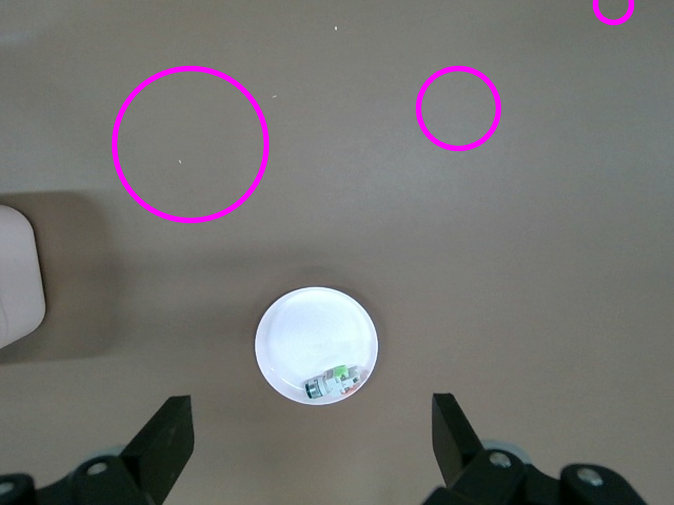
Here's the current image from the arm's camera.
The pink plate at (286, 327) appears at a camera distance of 615 millimetres.
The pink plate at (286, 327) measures 184 millimetres across.
